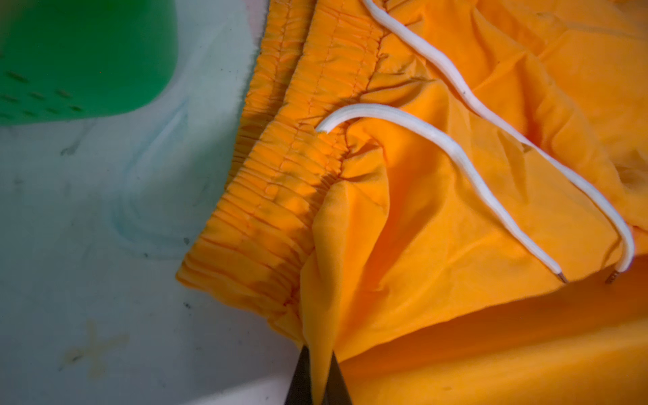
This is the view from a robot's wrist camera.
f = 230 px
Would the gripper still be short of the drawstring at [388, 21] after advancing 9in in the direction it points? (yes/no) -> no
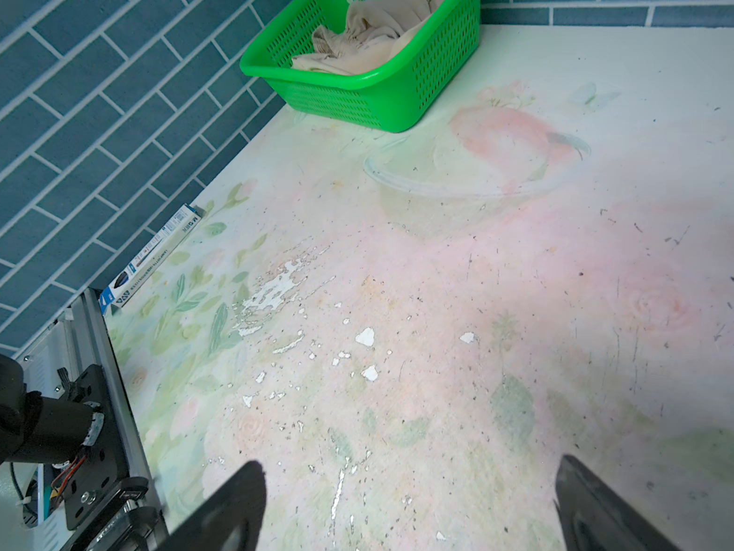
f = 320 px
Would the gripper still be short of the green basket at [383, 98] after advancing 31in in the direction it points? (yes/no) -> no
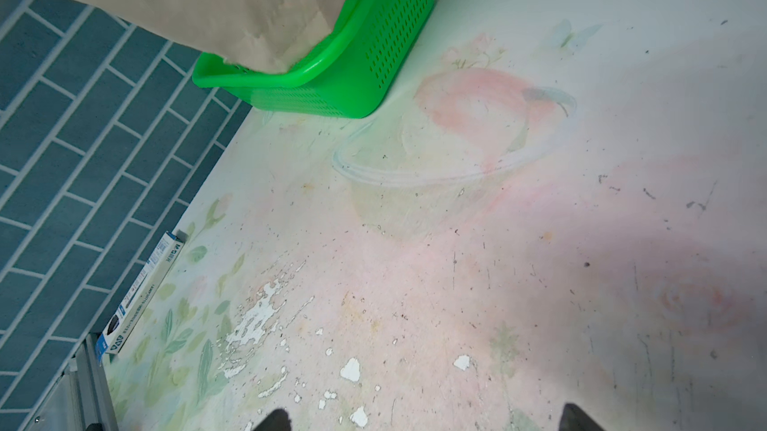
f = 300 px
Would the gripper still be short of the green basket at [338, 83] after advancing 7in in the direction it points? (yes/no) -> yes
